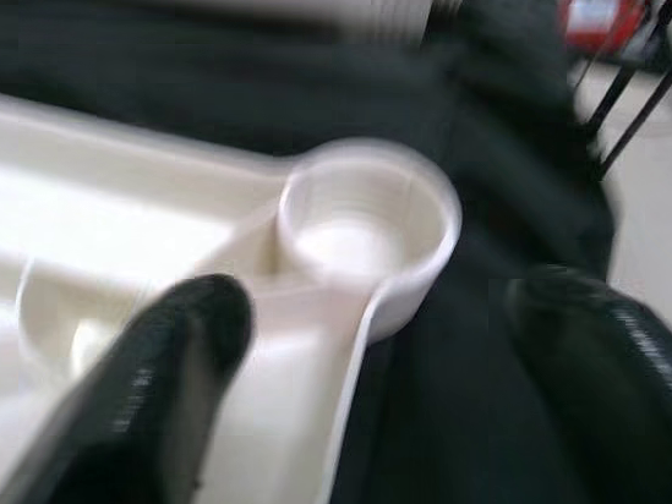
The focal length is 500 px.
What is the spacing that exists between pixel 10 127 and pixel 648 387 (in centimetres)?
21.4

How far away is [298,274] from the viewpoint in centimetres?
15.7

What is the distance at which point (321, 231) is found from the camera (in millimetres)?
173

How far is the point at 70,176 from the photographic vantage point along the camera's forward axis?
185mm

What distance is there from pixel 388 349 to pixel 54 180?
0.458 ft

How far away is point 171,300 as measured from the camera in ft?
0.26

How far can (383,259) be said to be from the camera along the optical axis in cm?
16.8

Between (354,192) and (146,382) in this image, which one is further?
(354,192)

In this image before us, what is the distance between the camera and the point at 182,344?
0.229ft

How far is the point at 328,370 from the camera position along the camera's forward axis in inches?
5.71

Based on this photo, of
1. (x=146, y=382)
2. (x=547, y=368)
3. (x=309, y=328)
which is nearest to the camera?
(x=146, y=382)

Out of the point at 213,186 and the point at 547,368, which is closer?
the point at 547,368

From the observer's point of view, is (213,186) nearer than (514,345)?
No

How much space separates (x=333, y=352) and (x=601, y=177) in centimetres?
17.1

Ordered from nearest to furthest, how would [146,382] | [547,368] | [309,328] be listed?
[146,382]
[547,368]
[309,328]

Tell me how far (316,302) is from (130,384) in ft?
0.31

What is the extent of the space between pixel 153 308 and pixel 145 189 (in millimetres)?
117

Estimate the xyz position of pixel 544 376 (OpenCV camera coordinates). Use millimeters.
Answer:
(37, 22, 88)

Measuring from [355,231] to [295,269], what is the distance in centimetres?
2.8

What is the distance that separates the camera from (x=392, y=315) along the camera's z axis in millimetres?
155

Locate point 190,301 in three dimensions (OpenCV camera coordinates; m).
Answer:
(-0.023, 0.008, 0.079)

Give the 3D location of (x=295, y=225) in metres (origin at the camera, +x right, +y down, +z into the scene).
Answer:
(-0.014, -0.009, 0.170)

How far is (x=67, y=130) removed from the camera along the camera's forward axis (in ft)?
0.60
